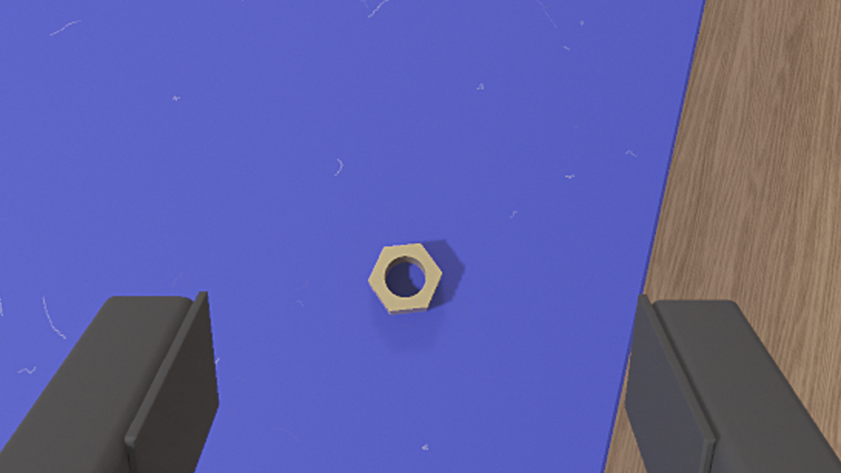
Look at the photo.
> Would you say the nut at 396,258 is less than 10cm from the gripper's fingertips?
No
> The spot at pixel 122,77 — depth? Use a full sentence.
From the viewpoint of this photo, the spot at pixel 122,77 is 35.7cm away.
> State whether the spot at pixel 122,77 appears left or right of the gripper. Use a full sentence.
Compared with the jaws, the spot at pixel 122,77 is off to the left.
